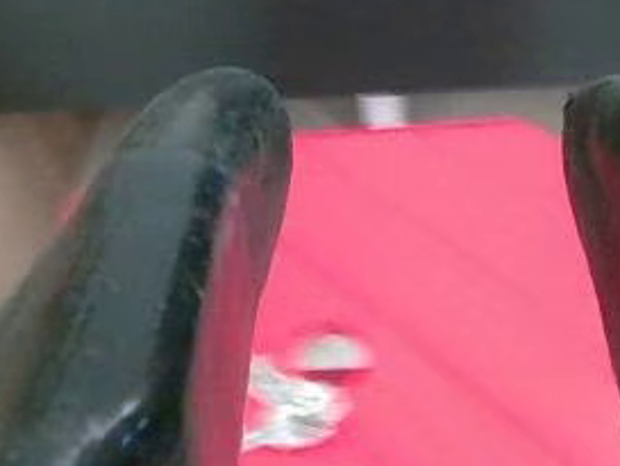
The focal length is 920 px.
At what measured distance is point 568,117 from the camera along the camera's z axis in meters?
0.096

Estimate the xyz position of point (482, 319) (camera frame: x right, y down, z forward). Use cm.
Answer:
(7.1, 3.5, 37.6)

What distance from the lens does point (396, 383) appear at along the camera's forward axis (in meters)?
0.363

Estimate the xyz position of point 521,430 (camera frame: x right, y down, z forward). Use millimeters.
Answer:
(78, 73, 342)

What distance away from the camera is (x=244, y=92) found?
88 millimetres

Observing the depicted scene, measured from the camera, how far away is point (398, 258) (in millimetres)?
402

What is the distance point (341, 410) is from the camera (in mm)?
360

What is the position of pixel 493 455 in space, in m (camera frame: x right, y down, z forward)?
(0.067, 0.080, 0.338)

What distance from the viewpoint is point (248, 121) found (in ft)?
0.276

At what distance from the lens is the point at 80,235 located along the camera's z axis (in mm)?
67

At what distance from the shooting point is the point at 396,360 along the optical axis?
0.370 metres

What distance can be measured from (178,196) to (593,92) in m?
0.047

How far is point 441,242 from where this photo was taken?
40.5 centimetres
